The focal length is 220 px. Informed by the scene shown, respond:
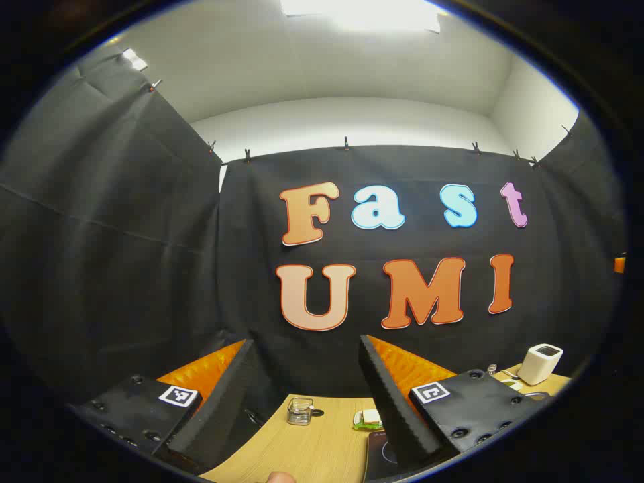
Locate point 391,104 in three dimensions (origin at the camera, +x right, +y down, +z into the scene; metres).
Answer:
(0.666, -1.394, 1.493)

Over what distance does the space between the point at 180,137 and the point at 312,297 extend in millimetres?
890

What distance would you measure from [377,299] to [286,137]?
1.42 meters

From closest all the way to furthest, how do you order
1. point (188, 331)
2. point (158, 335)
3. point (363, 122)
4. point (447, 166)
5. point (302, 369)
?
point (158, 335) < point (188, 331) < point (302, 369) < point (447, 166) < point (363, 122)

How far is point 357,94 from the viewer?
1.56 meters

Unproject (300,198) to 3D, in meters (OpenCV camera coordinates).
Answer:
(-0.093, -0.211, 0.915)

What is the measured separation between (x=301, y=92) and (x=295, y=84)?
115 mm

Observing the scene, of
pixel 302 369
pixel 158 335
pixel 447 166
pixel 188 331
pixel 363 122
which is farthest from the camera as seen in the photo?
pixel 363 122

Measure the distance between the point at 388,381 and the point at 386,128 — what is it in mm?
1757

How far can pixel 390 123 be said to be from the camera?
4.629ft

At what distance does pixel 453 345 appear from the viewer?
24.43 inches

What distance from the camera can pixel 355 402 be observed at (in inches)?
22.56

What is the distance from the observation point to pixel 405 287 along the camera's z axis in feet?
2.34

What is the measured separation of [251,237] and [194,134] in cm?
60.6

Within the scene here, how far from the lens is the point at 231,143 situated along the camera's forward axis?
149.1cm

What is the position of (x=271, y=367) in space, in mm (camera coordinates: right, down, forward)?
(-198, 597, 733)

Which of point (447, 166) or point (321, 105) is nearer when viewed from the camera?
point (447, 166)

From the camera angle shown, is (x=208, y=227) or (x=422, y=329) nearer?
(x=422, y=329)

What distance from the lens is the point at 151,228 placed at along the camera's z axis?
0.50 m

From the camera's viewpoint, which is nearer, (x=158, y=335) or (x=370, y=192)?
(x=158, y=335)

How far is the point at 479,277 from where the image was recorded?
0.67 m

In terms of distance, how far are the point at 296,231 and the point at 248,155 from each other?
602 millimetres

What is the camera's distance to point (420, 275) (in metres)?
0.71
